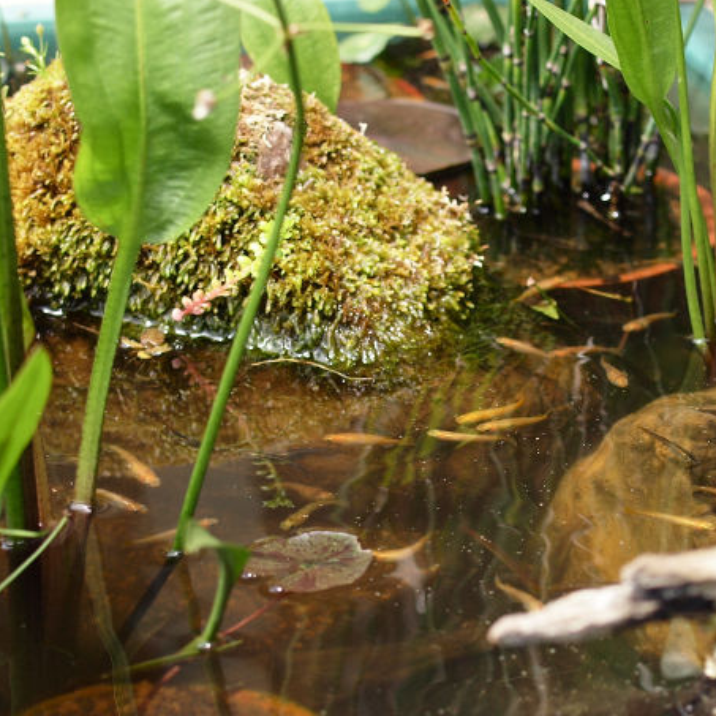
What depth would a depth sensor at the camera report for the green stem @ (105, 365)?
522 mm.
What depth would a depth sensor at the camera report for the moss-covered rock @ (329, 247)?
683 mm.
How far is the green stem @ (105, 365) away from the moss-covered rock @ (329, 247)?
184 mm.
